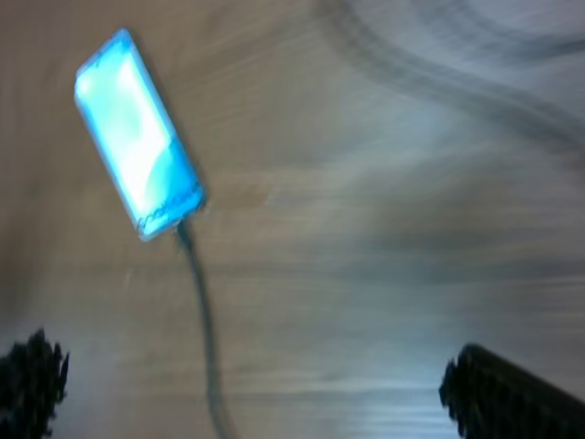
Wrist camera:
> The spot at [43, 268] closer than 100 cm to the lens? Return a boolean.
True
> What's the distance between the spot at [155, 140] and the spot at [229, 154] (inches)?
Roughly 2.6 in in a straight line.
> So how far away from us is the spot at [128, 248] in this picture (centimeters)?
Looks like 36.3 cm.
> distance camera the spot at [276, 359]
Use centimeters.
32.8 cm from the camera.
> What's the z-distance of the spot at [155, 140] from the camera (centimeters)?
Close to 32.2 cm.
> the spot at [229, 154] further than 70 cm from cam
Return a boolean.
False
